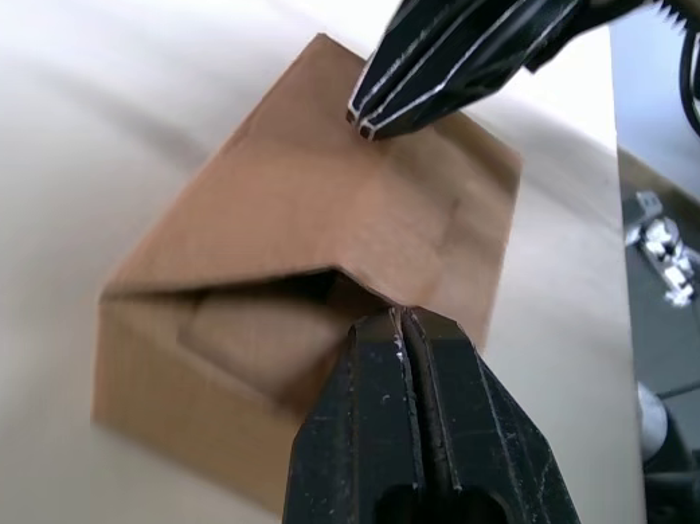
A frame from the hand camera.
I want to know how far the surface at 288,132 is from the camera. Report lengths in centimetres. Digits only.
11.8
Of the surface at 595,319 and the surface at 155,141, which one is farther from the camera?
surface at 595,319
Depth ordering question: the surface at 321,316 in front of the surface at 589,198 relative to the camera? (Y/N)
Y
